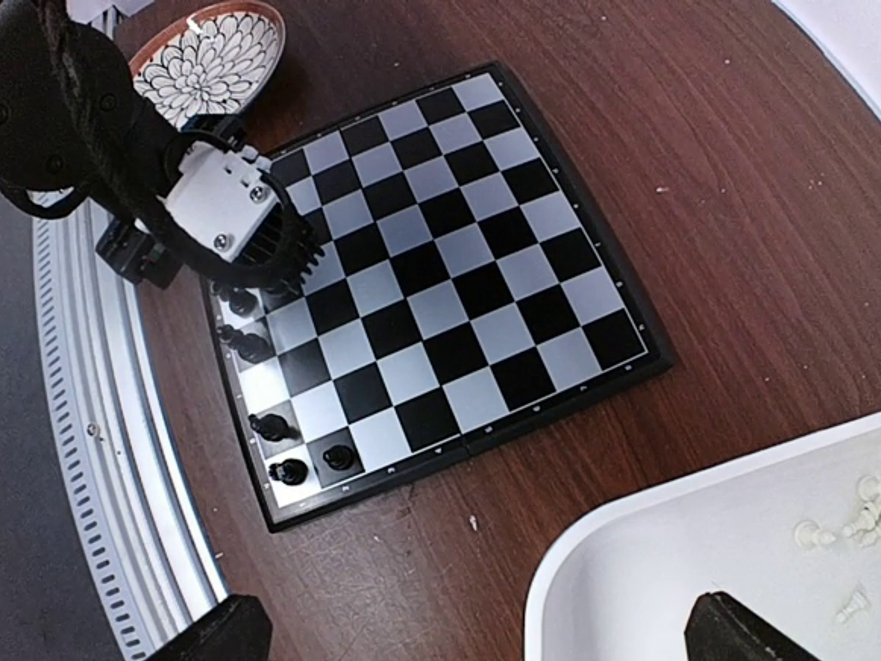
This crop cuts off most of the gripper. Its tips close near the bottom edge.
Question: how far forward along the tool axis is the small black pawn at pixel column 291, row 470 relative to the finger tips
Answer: 7.4 in

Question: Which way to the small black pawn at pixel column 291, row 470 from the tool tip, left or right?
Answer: Left

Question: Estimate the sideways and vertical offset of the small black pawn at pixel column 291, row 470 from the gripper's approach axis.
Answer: 4.5 in left, then 3.8 in down

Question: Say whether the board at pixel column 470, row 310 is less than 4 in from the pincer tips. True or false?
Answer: False

